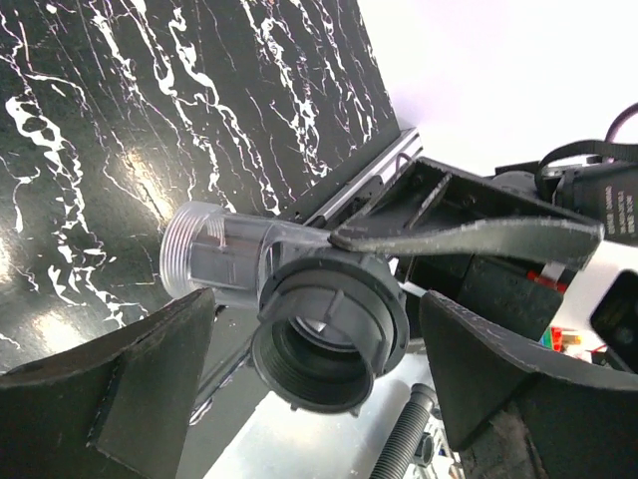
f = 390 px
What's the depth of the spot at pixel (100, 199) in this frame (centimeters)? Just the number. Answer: 32.6
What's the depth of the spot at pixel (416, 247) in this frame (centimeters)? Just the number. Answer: 17.8
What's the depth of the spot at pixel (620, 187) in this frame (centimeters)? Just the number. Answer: 23.3
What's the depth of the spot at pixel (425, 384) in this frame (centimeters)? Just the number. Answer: 70.7
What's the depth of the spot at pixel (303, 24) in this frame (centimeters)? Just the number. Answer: 54.7
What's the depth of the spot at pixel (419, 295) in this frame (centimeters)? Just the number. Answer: 25.1
